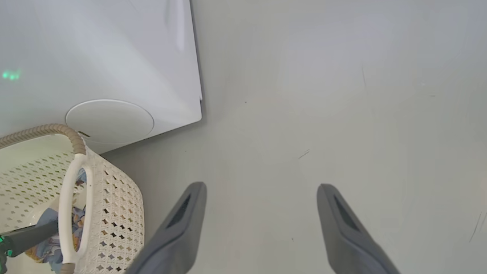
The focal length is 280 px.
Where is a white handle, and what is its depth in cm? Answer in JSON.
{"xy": [81, 161], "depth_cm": 28.4}
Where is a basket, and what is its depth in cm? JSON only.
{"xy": [31, 161], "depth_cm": 37.5}
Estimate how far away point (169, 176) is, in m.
0.42
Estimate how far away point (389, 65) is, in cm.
38.8
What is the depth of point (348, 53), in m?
0.41
